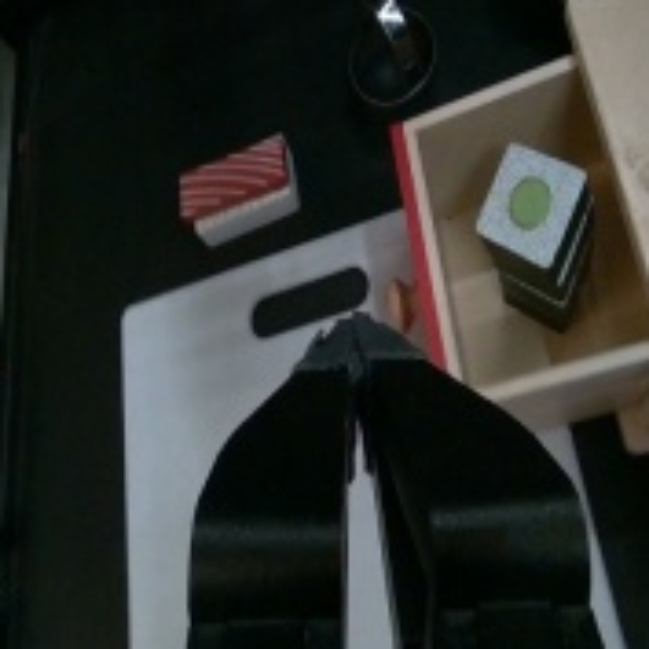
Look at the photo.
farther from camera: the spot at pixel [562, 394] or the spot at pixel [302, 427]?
The spot at pixel [562, 394]

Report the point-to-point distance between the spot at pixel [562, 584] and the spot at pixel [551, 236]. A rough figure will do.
21 cm

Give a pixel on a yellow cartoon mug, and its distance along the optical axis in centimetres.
No yellow cartoon mug visible

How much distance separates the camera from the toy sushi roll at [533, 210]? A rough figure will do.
26 cm

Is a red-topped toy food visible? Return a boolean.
True

